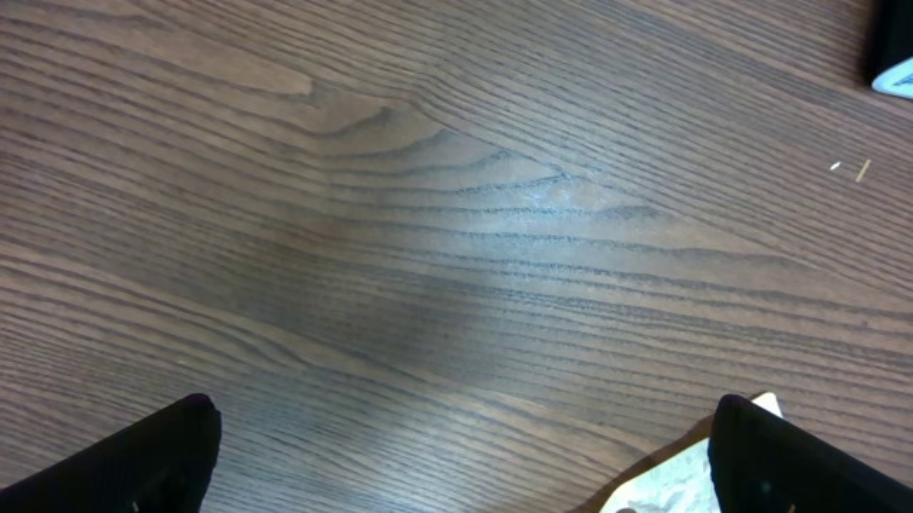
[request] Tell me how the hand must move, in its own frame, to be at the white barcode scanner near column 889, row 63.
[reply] Shift 218 mm right, 58 mm up and 182 mm forward.
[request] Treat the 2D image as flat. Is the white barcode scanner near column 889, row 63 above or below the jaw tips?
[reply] The white barcode scanner near column 889, row 63 appears above the jaw tips in the 2D image.
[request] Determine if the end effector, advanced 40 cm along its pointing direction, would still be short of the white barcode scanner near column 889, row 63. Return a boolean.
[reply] False
